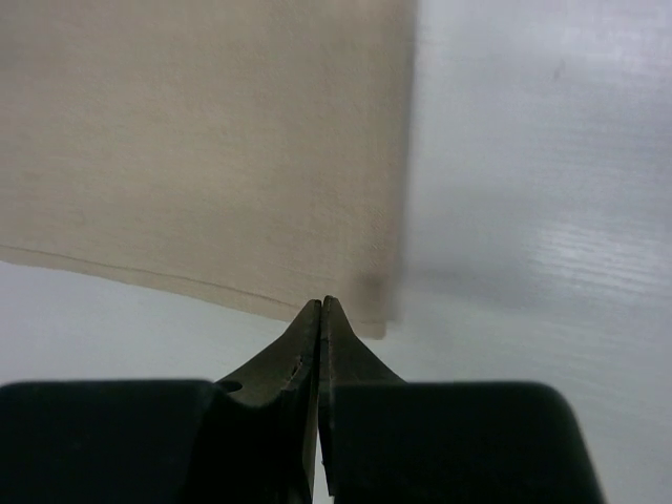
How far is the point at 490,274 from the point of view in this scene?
0.16m

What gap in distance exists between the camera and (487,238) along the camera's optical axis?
0.518 ft

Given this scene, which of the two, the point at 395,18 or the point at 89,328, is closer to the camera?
the point at 395,18

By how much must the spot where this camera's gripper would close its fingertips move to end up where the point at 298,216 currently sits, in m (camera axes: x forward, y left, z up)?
(0.026, 0.011, 0.035)

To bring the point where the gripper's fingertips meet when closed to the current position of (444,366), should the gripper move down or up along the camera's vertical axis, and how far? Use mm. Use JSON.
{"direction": "down", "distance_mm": 31}

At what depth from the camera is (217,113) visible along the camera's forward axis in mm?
168

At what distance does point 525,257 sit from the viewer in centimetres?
15.7

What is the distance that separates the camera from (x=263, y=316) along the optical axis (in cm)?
20.3

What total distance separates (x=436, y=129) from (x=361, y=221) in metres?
0.04

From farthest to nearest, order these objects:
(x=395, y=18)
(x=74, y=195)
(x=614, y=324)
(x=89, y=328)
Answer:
1. (x=89, y=328)
2. (x=74, y=195)
3. (x=614, y=324)
4. (x=395, y=18)

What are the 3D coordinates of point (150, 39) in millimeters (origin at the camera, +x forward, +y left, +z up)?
(164, 75, 86)

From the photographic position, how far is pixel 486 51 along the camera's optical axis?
0.440 ft

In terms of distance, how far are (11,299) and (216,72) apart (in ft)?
0.69

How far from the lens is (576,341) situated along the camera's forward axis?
164 mm

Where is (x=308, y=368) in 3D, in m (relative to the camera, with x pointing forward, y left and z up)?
(0.086, 0.006, -0.023)

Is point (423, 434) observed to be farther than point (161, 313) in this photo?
No

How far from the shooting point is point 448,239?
6.39 inches

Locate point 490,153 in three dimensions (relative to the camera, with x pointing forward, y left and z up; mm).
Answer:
(146, -54, 36)

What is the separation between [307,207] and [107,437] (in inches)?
5.73

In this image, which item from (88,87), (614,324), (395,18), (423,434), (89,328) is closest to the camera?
(423,434)

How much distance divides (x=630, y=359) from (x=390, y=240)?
104mm

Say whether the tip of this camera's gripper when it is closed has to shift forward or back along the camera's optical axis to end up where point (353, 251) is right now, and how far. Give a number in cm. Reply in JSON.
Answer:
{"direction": "forward", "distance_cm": 2.5}

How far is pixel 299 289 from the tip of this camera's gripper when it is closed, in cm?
4.3

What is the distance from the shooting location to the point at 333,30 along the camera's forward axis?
14.3cm

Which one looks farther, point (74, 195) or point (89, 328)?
point (89, 328)

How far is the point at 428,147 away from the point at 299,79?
5.4 cm

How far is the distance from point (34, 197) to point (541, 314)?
9.95 inches
